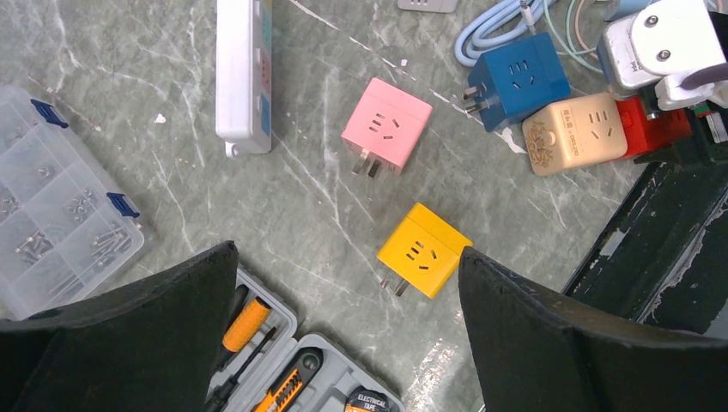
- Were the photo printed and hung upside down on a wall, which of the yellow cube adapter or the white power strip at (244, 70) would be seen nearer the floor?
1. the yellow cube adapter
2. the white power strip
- 2. the white power strip
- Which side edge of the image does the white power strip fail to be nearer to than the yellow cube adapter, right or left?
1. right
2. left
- 1. right
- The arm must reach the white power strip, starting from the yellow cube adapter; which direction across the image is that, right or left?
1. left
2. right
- 1. left
